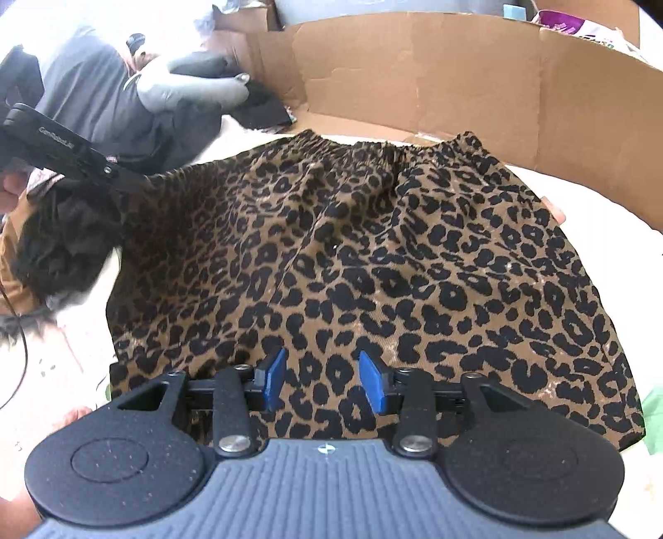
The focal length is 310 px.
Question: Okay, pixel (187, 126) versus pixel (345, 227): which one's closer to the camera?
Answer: pixel (345, 227)

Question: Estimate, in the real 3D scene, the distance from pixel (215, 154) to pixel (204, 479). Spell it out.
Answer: fifty-nine centimetres

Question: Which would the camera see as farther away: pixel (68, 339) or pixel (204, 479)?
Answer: pixel (68, 339)

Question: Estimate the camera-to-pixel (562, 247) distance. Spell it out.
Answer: twenty-five centimetres

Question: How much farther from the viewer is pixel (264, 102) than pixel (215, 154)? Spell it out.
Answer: thirteen centimetres

